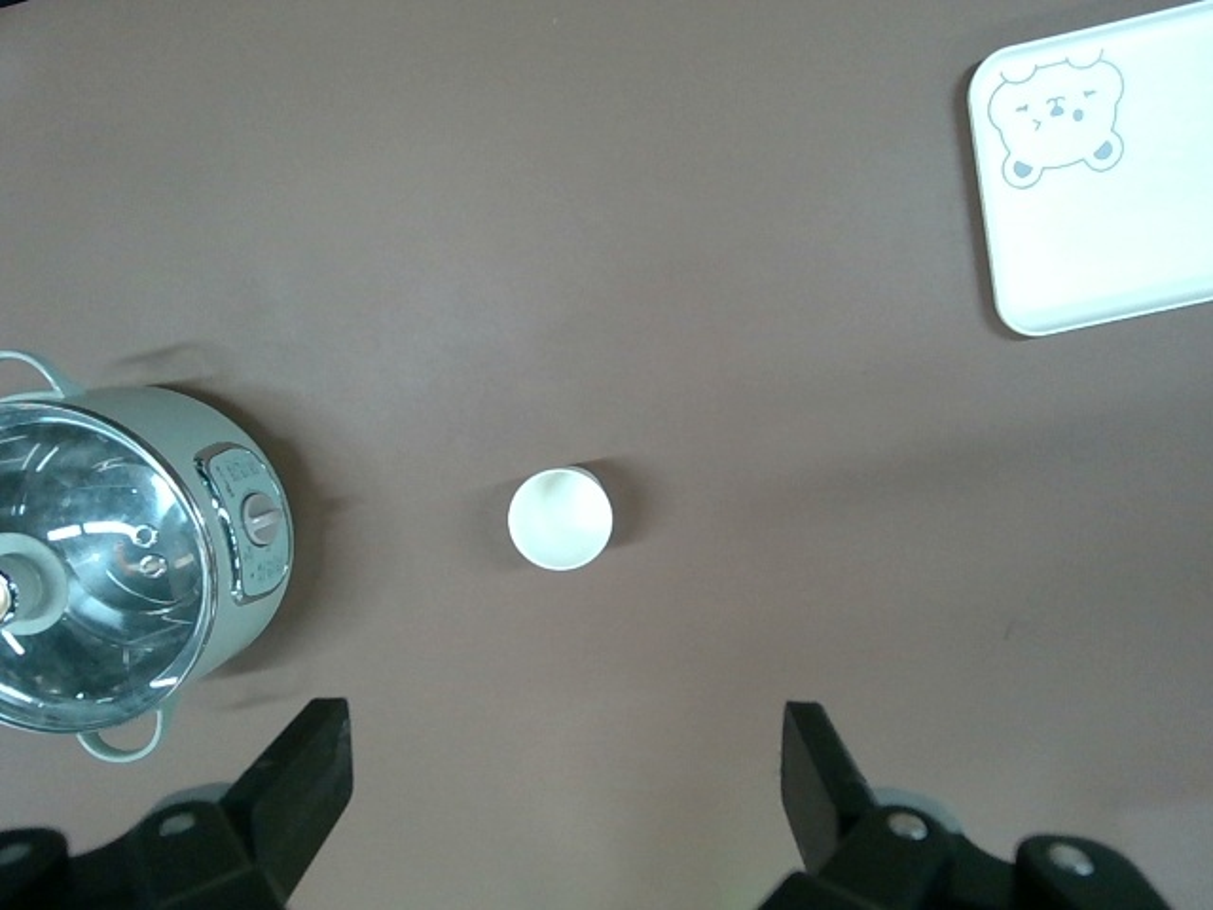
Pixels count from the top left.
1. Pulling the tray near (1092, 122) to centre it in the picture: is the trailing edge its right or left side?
right
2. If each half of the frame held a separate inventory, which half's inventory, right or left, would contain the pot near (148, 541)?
left
